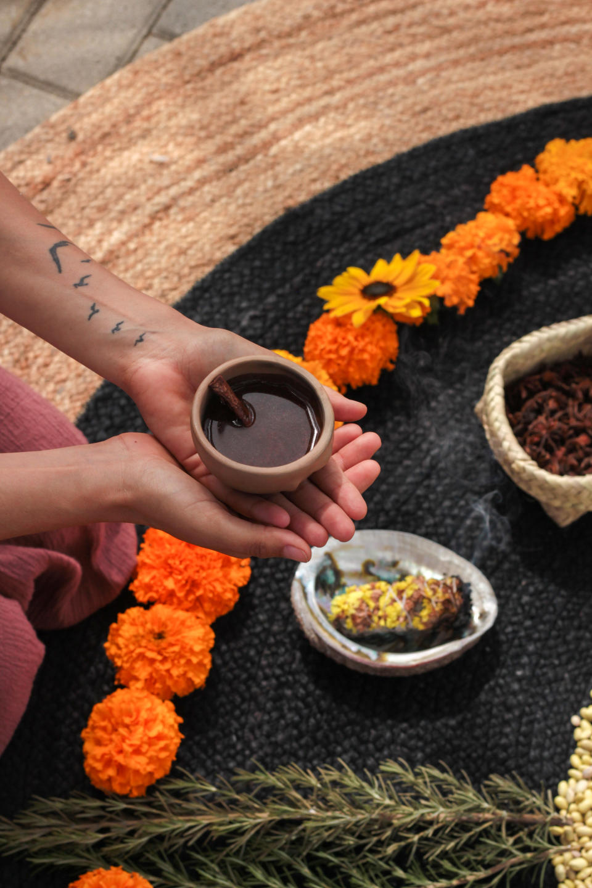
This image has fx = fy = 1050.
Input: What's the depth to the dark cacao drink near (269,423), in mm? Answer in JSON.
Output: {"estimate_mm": 654}
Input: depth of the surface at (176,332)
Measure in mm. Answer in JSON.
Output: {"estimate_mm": 744}
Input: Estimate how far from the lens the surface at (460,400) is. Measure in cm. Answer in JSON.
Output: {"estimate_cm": 97.1}
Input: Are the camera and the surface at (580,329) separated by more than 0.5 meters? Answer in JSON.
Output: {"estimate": true}
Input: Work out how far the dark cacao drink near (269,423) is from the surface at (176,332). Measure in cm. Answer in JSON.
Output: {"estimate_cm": 13.1}
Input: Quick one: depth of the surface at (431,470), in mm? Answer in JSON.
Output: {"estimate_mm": 944}
